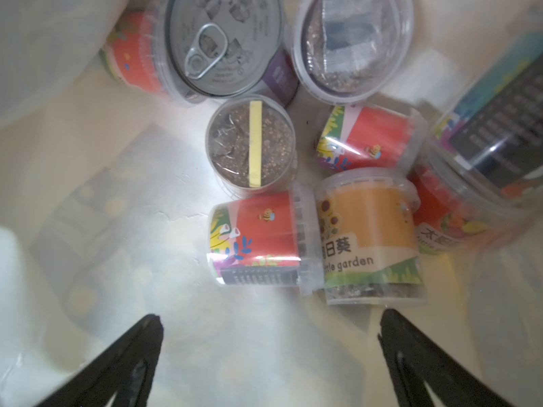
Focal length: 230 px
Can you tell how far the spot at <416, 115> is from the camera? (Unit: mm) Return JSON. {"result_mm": 148}
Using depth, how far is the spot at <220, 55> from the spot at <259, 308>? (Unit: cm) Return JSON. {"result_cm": 16.0}
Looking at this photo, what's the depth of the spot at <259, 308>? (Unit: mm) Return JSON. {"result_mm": 168}
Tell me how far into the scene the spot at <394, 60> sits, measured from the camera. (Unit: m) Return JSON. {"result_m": 0.130}
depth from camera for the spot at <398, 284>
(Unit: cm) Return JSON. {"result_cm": 12.6}
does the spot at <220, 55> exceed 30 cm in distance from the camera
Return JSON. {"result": false}
